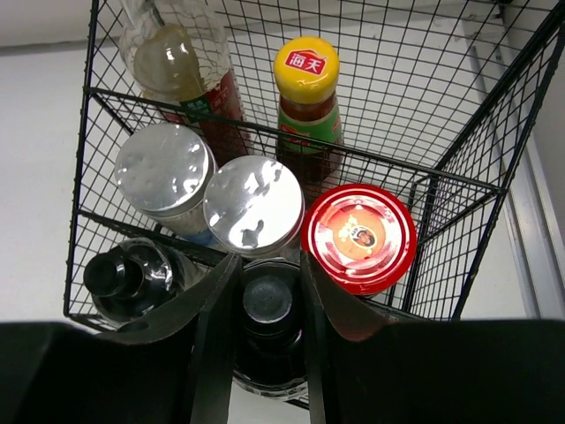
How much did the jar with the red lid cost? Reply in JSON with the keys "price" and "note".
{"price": null, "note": "The photo doesn't show what the jar cost."}
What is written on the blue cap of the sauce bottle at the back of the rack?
The cap on that bottle is yellow, not blue, and it has a red label with white characters on it.
I need the actual distance from the spot at pixel <283, 34> to the dark-capped bottle seen at <267, 305>, not the on-screen one. [metres] Leave out the unit.
0.442
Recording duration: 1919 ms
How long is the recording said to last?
1919 ms
Which is nearer to the camera, would you say: the spot at pixel <161, 247> or the yellow-capped sauce bottle seen at <306, 97>?
yellow-capped sauce bottle seen at <306, 97>
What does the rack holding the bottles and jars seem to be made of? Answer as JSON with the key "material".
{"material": "black metal wire"}
